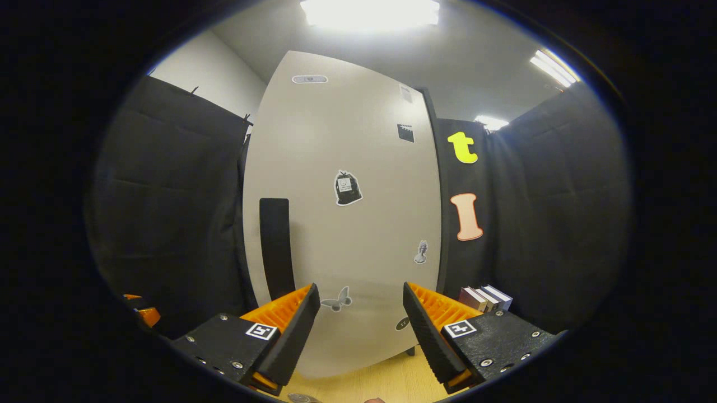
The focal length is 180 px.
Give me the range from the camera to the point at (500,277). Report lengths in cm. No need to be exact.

70 centimeters

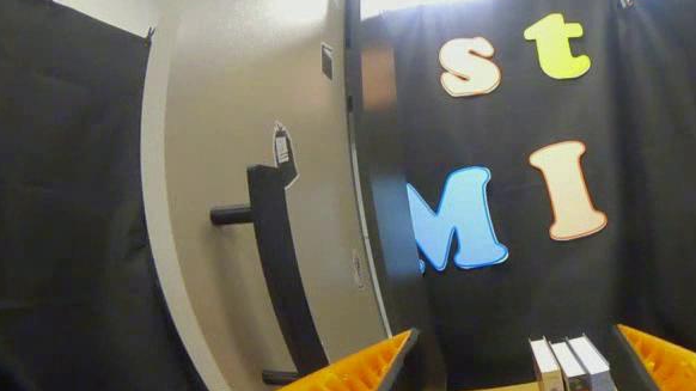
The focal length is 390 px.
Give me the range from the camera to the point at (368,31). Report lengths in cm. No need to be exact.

52 centimeters

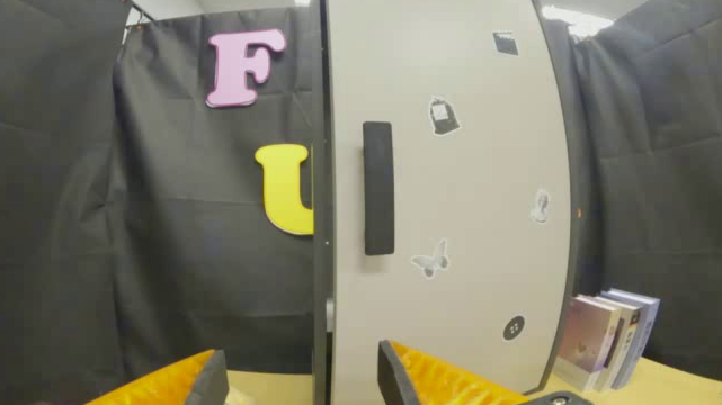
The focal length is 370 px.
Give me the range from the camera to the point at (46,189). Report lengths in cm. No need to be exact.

70 centimeters

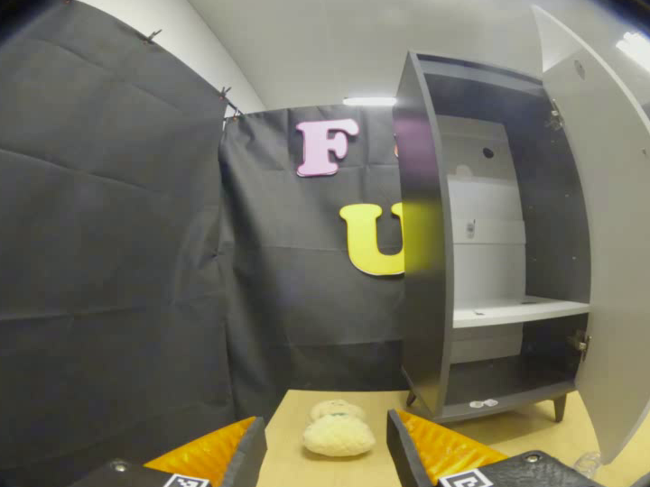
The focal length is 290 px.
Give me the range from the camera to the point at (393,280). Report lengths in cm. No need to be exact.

104 centimeters

